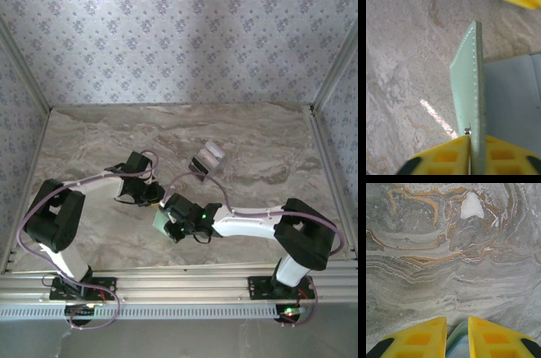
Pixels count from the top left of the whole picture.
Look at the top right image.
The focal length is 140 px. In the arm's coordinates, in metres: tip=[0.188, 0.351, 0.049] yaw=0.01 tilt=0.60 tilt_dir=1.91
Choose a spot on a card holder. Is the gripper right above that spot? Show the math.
Card holder: at (512, 102)
Spot straight below the gripper: (482, 131)
Offset right in the picture ≈ 0.027 m
Offset up in the picture ≈ 0.026 m
Picture right, in the arm's axes = (cos(yaw), sin(yaw)) = (cos(0.01), sin(0.01)) = (1.000, 0.010)
Picture up, in the arm's axes = (-sin(yaw), cos(yaw)) = (-0.010, 1.000)
Move = offset right × picture right + offset up × picture up = 0.027 × (1.000, 0.010) + 0.026 × (-0.010, 1.000) = (0.027, 0.026) m
Target = tip + move = (0.188, 0.351) + (0.027, 0.026) = (0.215, 0.377) m
Length of the move = √(0.027² + 0.026²) = 0.037 m
Lined up (within 0.02 m)? 0.037 ≥ 0.02, so no
